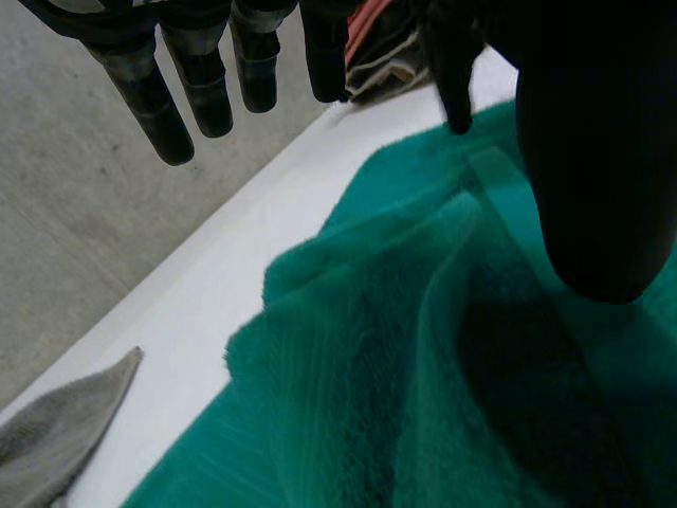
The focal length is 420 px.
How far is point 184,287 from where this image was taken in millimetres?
445

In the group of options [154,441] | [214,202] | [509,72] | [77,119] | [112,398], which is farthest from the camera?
[214,202]

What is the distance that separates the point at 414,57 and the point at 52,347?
597mm

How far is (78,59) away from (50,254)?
276mm

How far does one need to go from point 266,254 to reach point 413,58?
0.297 metres

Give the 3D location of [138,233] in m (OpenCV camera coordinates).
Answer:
(-0.305, -0.037, 0.625)

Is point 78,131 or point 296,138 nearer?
point 78,131

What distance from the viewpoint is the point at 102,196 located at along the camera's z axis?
0.595 meters

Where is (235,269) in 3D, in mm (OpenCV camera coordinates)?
(-98, 11, 390)

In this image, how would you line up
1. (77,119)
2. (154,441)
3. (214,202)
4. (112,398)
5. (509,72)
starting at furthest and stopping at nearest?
(214,202) → (77,119) → (509,72) → (112,398) → (154,441)

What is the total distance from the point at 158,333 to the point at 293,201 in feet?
0.617

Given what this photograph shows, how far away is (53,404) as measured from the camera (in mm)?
334

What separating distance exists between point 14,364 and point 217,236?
0.307 meters

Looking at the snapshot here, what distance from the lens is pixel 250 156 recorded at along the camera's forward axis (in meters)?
0.741

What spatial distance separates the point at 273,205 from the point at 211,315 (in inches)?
7.44

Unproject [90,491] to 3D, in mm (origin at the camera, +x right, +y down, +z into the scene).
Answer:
(-144, 135, 238)

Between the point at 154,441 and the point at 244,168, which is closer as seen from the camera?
the point at 154,441

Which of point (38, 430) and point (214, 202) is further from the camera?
point (214, 202)

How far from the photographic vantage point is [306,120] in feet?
2.680

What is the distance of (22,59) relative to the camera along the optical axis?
0.539 meters

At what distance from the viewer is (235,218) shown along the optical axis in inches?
21.97

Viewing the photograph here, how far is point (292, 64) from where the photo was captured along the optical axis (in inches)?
31.46

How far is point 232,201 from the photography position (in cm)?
67.4
